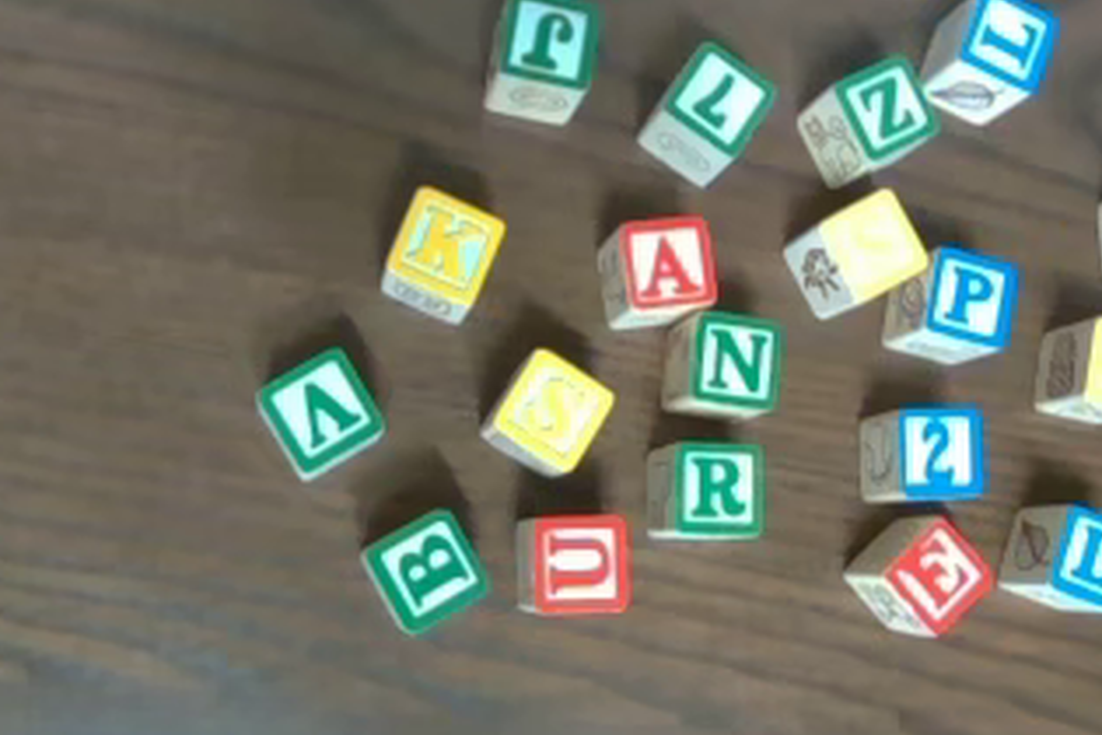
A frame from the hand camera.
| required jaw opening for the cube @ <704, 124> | 41 millimetres. |
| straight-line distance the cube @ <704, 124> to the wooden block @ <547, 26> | 60 millimetres. |
